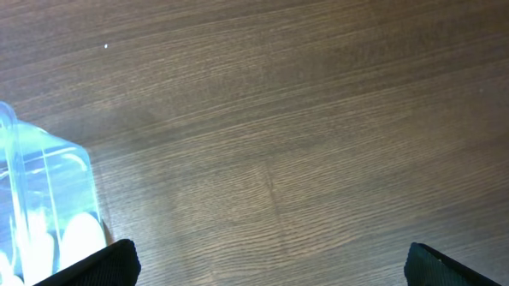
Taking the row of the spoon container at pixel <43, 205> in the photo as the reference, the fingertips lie below it.
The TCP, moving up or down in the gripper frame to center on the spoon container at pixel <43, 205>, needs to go 3.5in down.
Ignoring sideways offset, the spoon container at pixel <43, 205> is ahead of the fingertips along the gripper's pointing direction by 6.0in.
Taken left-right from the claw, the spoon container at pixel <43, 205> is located 8.9in to the left.
